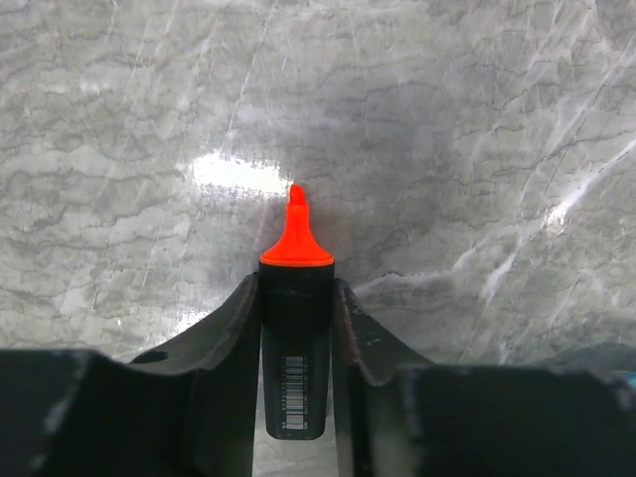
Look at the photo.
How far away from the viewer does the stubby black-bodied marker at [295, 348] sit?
The camera is 140 millimetres from the stubby black-bodied marker at [295, 348].
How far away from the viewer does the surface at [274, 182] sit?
The camera is 145 millimetres from the surface at [274, 182].
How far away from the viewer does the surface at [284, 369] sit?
The camera is 143 millimetres from the surface at [284, 369].
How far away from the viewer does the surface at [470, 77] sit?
The camera is 139 millimetres from the surface at [470, 77].
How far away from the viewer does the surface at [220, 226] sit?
The camera is 148 millimetres from the surface at [220, 226].
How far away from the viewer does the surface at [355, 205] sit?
The camera is 146 millimetres from the surface at [355, 205].
